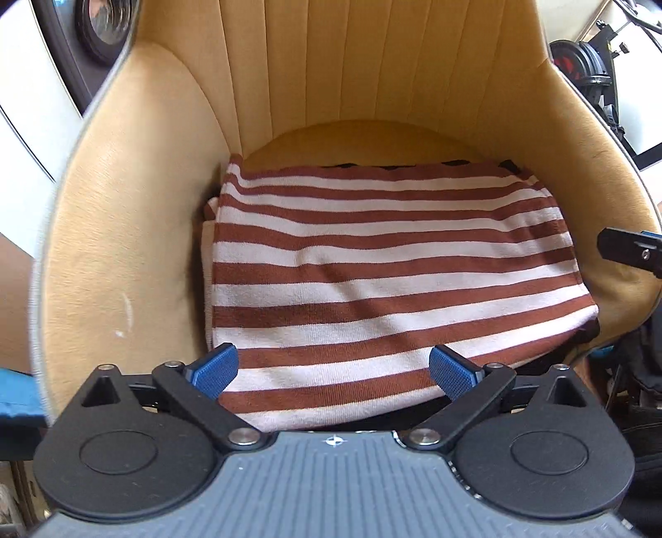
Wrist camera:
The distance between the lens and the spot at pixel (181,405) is 7 centimeters.
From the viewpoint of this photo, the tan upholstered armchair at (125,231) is 15 centimeters away.
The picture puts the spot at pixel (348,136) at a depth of 36 centimeters.
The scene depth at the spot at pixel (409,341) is 24 centimeters.
